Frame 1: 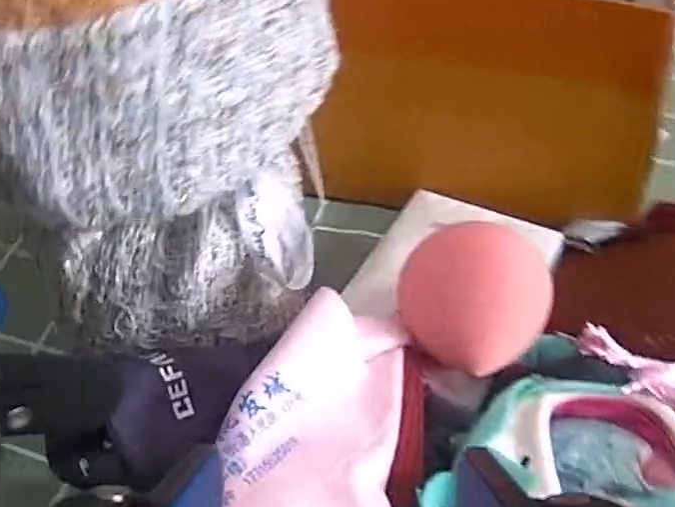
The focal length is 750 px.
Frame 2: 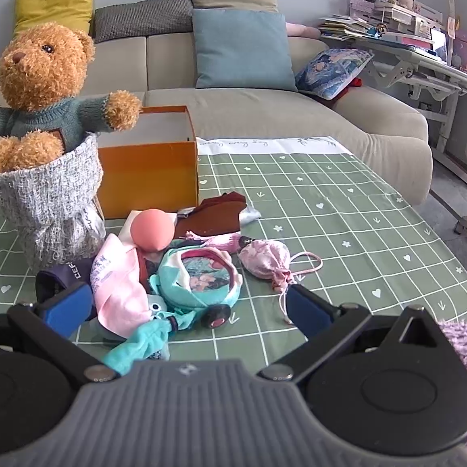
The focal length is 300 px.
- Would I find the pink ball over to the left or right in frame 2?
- Left
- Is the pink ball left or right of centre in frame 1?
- Right
